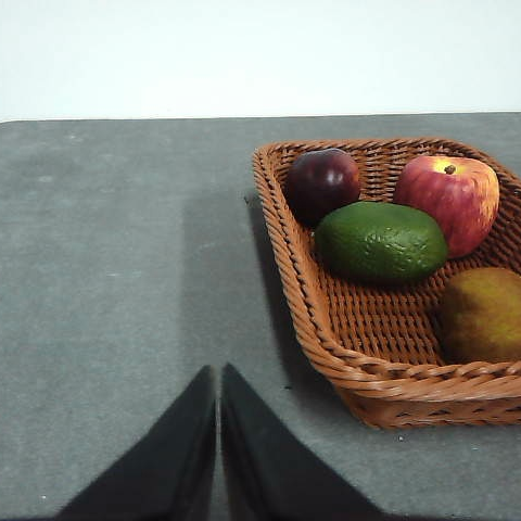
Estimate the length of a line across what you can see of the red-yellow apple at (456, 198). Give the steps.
Actual size ~ 7.2 cm
Opposite edges: (416, 157), (488, 231)
Size in the image = sqrt((488 - 416)**2 + (231 - 157)**2) = 103 px
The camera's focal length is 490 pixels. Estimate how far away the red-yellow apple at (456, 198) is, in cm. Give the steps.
Distance = focal length * actual size / size in the image = 490 * 7.2 / 103 = 34.3 cm
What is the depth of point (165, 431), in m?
0.089
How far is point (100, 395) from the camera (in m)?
0.269
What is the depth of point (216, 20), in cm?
62.7
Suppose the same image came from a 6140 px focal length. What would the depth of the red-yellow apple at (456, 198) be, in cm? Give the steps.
Distance = focal length * actual size / size in the image = 6140 * 7.2 / 103 = 429.2 cm
